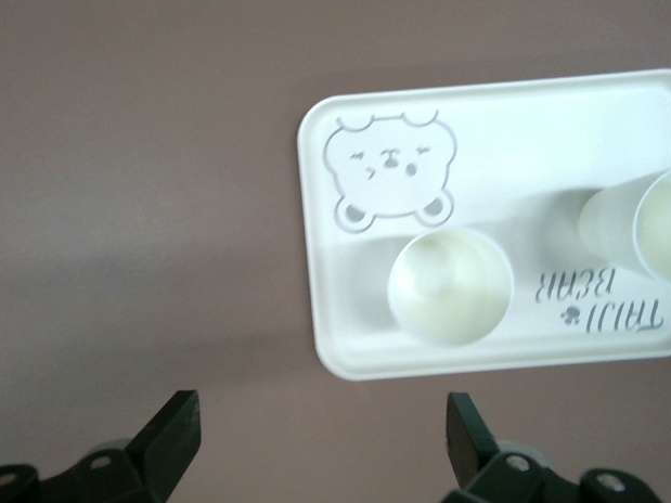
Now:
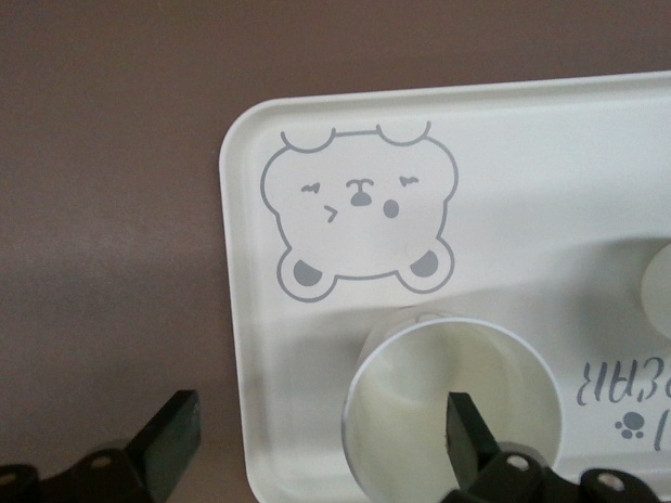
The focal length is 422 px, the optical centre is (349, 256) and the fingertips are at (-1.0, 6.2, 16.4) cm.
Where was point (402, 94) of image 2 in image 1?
[420, 92]
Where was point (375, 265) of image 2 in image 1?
[400, 207]
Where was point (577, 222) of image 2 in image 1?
[537, 178]
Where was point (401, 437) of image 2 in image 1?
[418, 314]
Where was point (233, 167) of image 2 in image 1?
[306, 142]
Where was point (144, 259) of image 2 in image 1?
[242, 207]
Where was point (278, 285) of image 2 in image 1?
[335, 221]
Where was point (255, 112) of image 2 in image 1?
[321, 105]
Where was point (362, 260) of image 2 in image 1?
[391, 204]
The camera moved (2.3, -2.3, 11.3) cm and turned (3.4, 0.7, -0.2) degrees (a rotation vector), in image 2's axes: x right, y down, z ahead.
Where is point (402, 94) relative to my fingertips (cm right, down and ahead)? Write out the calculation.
In image 1: (420, 92)
Lens distortion: small
With the camera's turn undone = (420, 92) rotated by (-3.4, -0.7, 0.2) degrees = (414, 121)
Shift in y = 121 - 94 = 27 px
Pixels from centre = 121 - 256 = -135 px
Depth = (focal length * move down - pixels from centre * move ahead) / shift = (422 * (-2.3) - (-135) * 11.3) / 27 = (-970.6 - (-1525.5)) / 27 = 554.9 / 27 = 20.6 cm
Right of the camera = (x - centre x) * depth / focal length = (402 - 349) * 20.6 / 422 = 2.6 cm
Down from the camera = (y - centre y) * depth / focal length = (94 - 256) * 20.6 / 422 = -7.9 cm
Offset = (right, down, depth) - fingertips = (2.6, -7.9, 20.6) - (-1.0, 6.2, 16.4) = (3.6, -14.1, 4.2) cm
Would closing now pinch that exact spot? no
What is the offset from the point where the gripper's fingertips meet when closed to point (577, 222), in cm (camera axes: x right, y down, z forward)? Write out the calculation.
In image 1: (537, 178)
Lens distortion: small
With the camera's turn undone = (537, 178) rotated by (-3.4, -0.7, 0.2) degrees = (529, 205)
Shift in x = 529 - 577 = -48 px
Pixels from centre = 529 - 349 = 180 px
Depth = (focal length * move right - pixels from centre * move ahead) / shift = (422 * 2.3 - 180 * 11.3) / (-48) = (970.6 - 2034) / (-48) = -1063.4 / (-48) = 22.2 cm
Right of the camera: about 12.2 cm
Down from the camera: about -1.8 cm
Offset = (right, down, depth) - fingertips = (12.2, -1.8, 22.2) - (-1.0, 6.2, 16.4) = (13.2, -8.0, 5.8) cm
Would closing now pinch that exact spot? no
